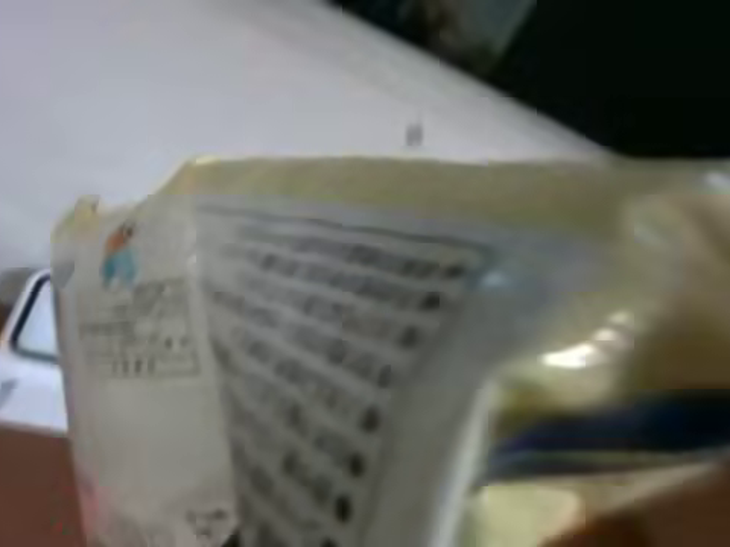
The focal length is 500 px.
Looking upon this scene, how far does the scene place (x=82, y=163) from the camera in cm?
44.1

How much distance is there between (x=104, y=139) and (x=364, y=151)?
24.0cm

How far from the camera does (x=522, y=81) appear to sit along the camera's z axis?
60.3cm

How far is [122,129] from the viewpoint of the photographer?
0.429 meters

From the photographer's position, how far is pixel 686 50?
629 mm

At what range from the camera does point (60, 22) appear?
1.211 feet

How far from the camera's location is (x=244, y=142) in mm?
456

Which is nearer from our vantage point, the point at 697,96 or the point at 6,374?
the point at 6,374

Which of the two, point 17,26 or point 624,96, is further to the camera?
point 624,96

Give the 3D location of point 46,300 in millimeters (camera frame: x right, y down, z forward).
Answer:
(-288, 24, 427)

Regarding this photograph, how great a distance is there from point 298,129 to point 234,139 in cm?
6.0

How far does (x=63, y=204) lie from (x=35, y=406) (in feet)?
0.625

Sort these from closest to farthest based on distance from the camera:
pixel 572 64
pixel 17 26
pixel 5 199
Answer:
pixel 17 26
pixel 5 199
pixel 572 64

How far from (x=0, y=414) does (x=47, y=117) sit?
260mm

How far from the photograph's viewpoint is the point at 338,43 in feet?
1.383

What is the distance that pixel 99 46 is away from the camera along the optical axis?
0.385m

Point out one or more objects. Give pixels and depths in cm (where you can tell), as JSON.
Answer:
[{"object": "pouch", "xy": [358, 350]}, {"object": "scanner", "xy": [20, 365], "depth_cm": 39.2}]

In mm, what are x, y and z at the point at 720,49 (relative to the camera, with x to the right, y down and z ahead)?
(444, -281, 637)
